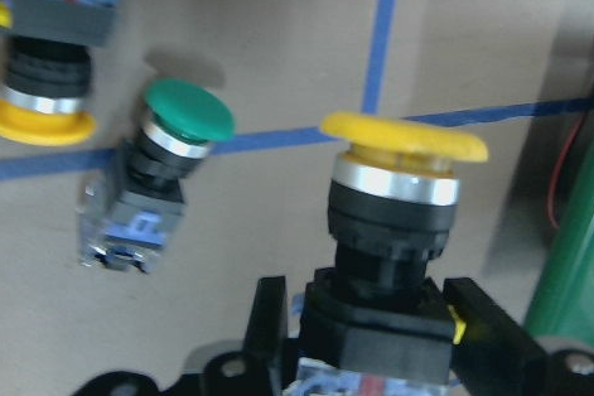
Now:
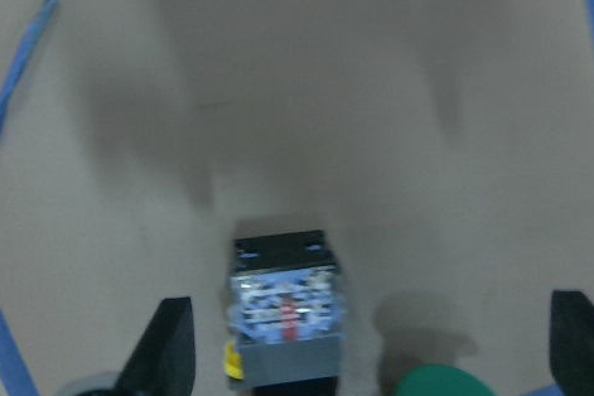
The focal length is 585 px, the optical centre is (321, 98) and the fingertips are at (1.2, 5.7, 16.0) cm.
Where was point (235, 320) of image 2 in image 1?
out of view
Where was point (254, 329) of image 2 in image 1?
out of view
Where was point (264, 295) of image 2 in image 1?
out of view
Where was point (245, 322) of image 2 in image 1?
out of view
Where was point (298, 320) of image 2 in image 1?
out of view
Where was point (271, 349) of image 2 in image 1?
[46, 4]
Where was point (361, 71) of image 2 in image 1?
out of view
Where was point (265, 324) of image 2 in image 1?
out of view
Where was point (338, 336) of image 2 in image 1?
[114, 12]
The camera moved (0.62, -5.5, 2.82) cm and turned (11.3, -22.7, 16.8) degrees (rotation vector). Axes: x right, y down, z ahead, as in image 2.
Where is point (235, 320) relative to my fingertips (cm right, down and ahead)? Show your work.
Same point in image 1: out of view, so can't triangulate
Estimated depth ≈ 18.4 cm
Right of the camera = (x - centre x) × depth / focal length = (235 - 321) × 18.4 / 585 = -2.7 cm
Down from the camera = (y - centre y) × depth / focal length = (320 - 98) × 18.4 / 585 = 7.0 cm
From the fingertips = (right, down, depth) - fingertips = (-2.7, 7.0, 18.4) - (1.2, 5.7, 16.0) = (-3.9, 1.3, 2.4) cm
Between the fingers? no
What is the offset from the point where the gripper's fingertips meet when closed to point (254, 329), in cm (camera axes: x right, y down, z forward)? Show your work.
Same point in image 1: out of view, so can't triangulate
Estimated depth ≈ 18.6 cm
Right of the camera = (x - centre x) × depth / focal length = (254 - 321) × 18.6 / 585 = -2.1 cm
Down from the camera = (y - centre y) × depth / focal length = (329 - 98) × 18.6 / 585 = 7.3 cm
From the fingertips = (right, down, depth) - fingertips = (-2.1, 7.3, 18.6) - (1.2, 5.7, 16.0) = (-3.3, 1.6, 2.6) cm
Between the fingers? no
